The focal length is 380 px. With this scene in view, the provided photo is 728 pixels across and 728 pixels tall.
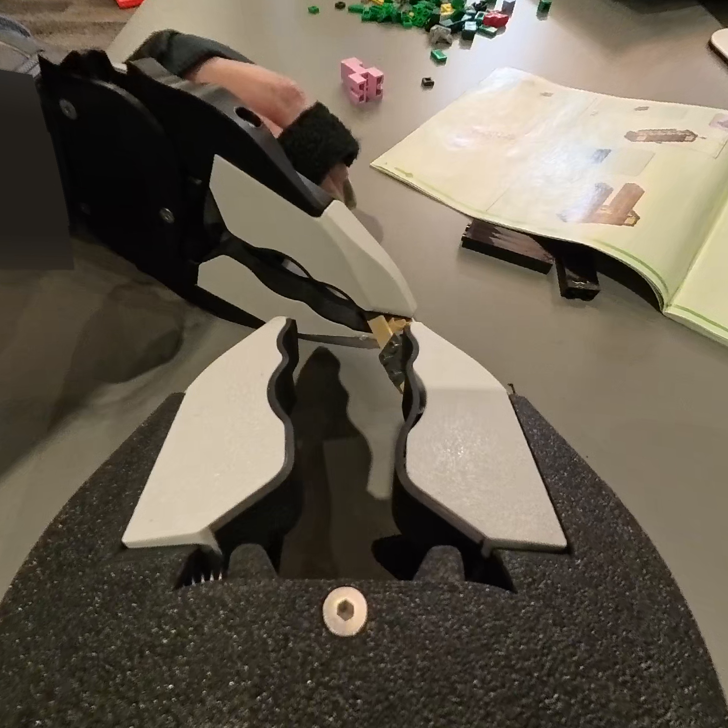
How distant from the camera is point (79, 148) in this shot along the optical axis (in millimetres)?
131

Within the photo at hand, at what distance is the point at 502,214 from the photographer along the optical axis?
8.84 inches

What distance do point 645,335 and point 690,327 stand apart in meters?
0.023

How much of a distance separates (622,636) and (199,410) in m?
0.084

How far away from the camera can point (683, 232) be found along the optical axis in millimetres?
207

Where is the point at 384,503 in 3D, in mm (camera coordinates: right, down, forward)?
(7, 55, 151)

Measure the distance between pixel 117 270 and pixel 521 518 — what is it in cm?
22.9

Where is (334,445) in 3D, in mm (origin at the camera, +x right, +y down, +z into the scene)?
(-13, 35, 161)

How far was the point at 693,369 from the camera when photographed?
183 millimetres

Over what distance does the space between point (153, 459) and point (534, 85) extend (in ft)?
1.231

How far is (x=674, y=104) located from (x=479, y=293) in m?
0.224

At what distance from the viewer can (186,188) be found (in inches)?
5.34

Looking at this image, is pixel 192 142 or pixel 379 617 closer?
pixel 379 617

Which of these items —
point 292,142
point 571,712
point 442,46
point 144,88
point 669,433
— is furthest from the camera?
point 442,46

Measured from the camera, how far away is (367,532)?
14.6cm

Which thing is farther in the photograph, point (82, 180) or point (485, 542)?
point (82, 180)

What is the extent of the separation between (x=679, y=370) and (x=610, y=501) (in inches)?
6.02

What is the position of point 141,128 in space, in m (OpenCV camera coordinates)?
(-0.075, -0.078, 0.119)

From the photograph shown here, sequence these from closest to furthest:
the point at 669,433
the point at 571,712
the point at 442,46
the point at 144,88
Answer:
the point at 571,712
the point at 144,88
the point at 669,433
the point at 442,46

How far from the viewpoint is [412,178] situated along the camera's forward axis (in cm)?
24.3

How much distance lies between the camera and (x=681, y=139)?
9.55 inches

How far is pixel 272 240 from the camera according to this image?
5.51 inches
